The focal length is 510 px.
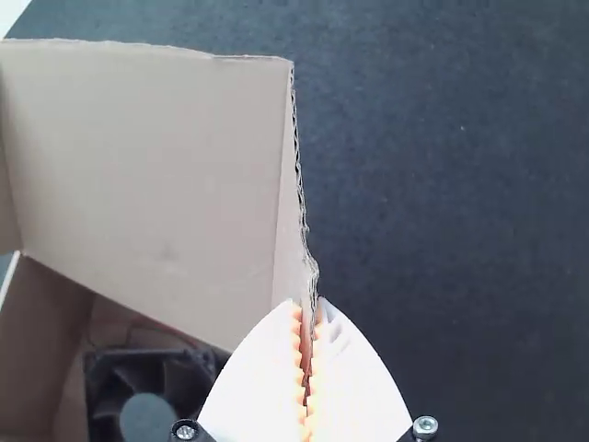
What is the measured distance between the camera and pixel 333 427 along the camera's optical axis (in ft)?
0.342

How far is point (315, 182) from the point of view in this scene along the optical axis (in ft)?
1.123

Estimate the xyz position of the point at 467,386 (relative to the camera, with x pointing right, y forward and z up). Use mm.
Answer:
(99, 275, -92)

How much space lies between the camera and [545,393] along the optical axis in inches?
10.31

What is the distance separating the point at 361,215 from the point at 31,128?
0.693 feet

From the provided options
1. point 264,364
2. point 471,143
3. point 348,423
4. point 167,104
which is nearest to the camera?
point 348,423

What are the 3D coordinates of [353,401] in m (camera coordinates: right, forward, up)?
(0.012, 0.112, -0.039)

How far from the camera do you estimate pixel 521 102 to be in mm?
337

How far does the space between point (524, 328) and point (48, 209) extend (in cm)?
27.8

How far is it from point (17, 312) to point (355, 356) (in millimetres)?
231

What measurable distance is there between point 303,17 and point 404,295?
254 mm

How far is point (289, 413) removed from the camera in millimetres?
109

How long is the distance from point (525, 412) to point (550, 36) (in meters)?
0.306

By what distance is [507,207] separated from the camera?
31.1 cm

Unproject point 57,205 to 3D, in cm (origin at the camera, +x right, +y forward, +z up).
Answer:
(-11.8, 21.9, 1.3)

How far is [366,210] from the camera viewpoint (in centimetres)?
32.8

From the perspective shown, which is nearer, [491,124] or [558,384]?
[558,384]

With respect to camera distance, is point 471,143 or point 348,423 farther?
point 471,143

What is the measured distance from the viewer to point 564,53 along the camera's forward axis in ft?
1.138

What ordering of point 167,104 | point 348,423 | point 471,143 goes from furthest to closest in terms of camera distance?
point 471,143 → point 167,104 → point 348,423

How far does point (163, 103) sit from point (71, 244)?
103 mm

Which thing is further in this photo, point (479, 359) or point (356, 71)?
point (356, 71)

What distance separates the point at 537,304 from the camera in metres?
0.284
